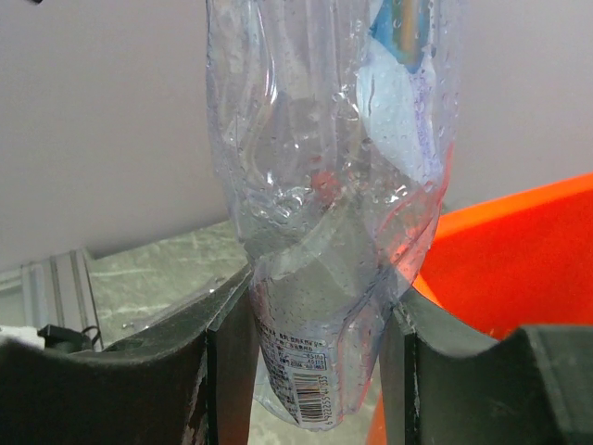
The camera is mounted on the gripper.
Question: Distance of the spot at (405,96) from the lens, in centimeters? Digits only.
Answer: 7.9

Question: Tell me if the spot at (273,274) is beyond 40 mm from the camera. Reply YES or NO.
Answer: YES

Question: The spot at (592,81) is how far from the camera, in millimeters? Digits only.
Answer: 544

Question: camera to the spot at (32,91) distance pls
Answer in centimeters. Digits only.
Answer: 54.4

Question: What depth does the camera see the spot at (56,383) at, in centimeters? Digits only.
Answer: 4.5

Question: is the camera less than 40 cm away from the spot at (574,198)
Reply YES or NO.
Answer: YES

